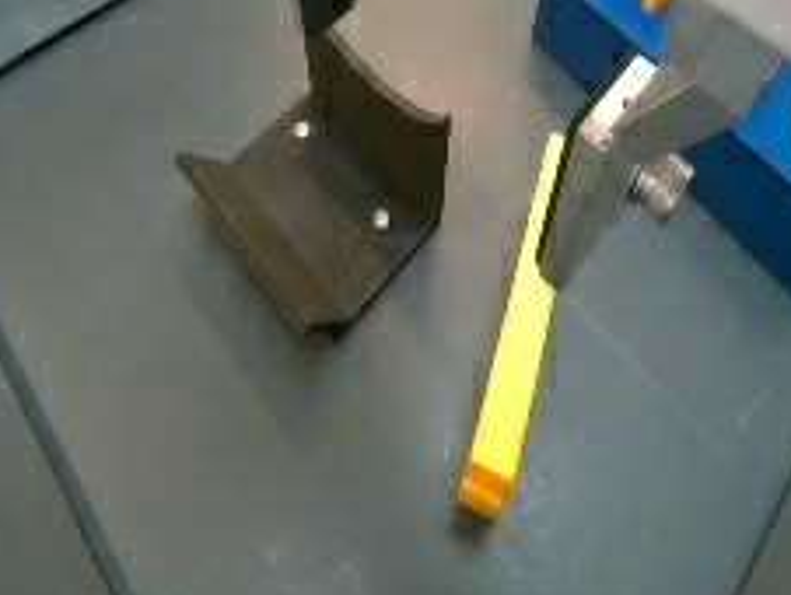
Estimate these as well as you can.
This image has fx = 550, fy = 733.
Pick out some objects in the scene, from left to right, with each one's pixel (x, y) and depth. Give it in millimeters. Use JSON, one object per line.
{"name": "black metal bracket", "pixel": [334, 197], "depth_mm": 342}
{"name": "yellow stick", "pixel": [495, 456], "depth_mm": 228}

